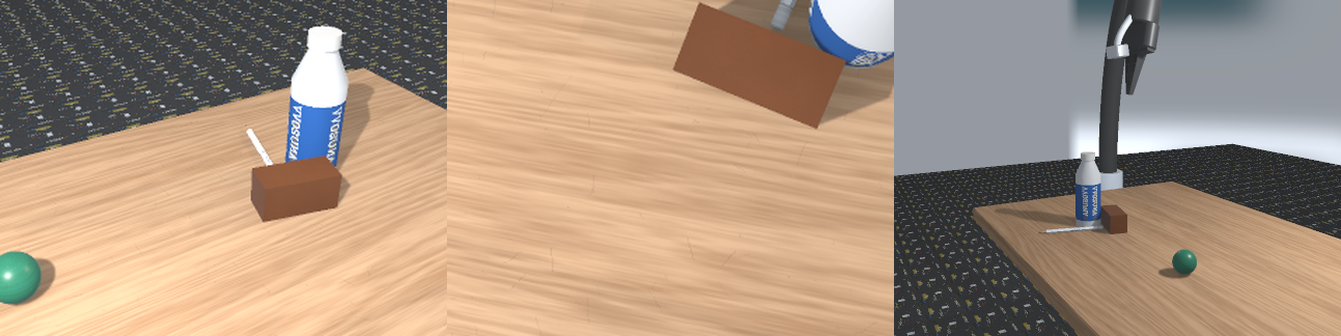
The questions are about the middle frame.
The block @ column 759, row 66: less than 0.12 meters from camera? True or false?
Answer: false
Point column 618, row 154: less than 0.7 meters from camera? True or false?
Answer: true
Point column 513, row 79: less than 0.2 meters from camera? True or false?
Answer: false
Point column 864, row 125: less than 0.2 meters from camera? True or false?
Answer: false
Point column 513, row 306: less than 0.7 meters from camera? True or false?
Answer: true
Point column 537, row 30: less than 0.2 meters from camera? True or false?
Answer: false
